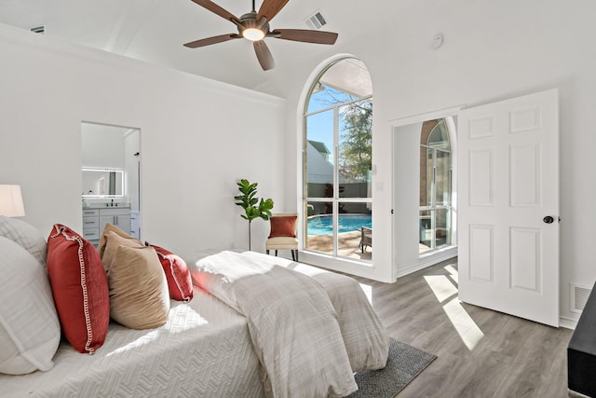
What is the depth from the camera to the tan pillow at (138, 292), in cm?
138.1
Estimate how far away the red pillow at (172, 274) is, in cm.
173.9
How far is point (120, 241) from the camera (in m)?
1.588
